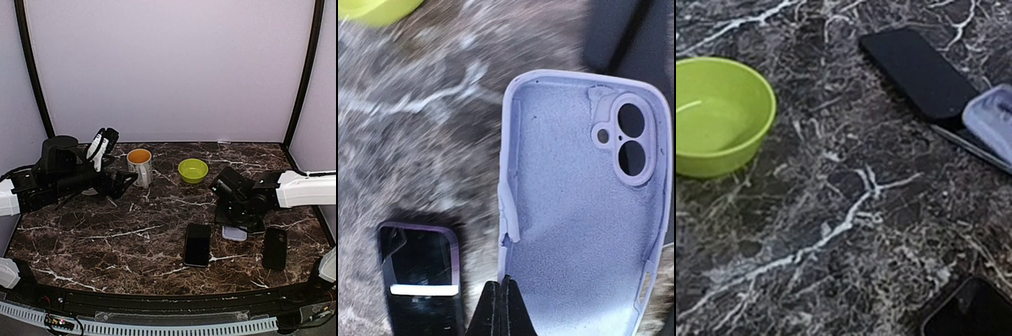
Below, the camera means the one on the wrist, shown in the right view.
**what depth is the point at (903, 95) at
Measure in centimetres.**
Maybe 53.2 cm.

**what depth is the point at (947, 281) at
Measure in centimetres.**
Maybe 41.0 cm.

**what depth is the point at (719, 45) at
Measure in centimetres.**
Maybe 55.6 cm.

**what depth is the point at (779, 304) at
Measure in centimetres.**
Maybe 37.8 cm.

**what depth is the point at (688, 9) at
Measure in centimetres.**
Maybe 59.1 cm.

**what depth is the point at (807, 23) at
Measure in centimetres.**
Maybe 59.7 cm.

